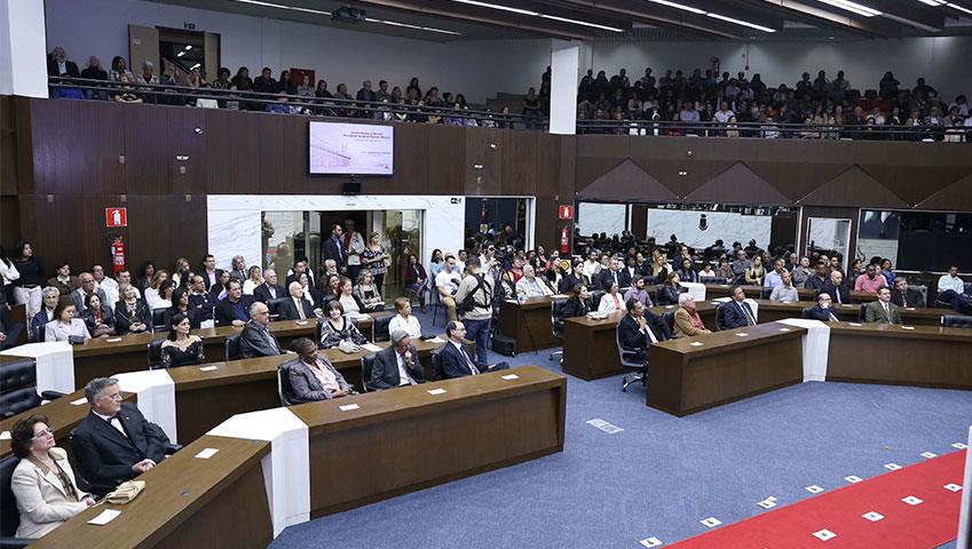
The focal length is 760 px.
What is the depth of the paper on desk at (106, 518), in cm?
416.4
